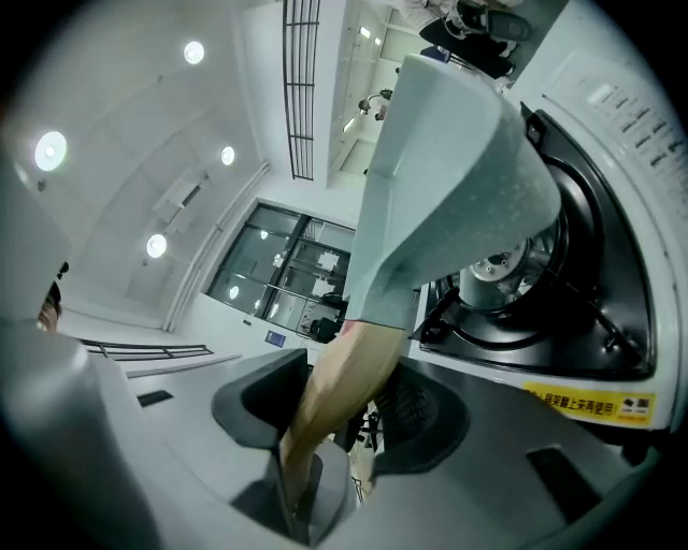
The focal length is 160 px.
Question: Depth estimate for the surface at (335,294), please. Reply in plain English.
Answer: In camera coordinates, the surface at (335,294) has a depth of 4.10 m.

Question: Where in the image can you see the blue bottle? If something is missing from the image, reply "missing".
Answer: missing

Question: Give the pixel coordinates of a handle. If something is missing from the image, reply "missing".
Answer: (344,376)

